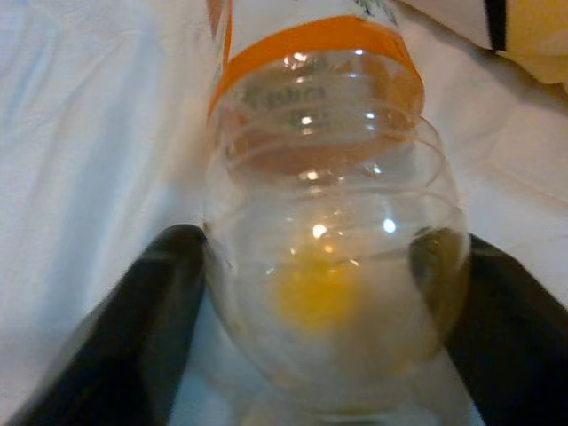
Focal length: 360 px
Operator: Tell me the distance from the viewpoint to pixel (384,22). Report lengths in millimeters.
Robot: 97 mm
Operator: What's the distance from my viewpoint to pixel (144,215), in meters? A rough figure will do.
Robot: 0.10 m
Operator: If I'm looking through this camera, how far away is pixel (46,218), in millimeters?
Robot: 102 mm
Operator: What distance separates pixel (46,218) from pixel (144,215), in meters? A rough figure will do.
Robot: 0.03 m
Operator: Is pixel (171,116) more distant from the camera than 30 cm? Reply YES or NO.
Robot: NO
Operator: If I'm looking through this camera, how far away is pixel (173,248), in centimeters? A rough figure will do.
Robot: 8 cm
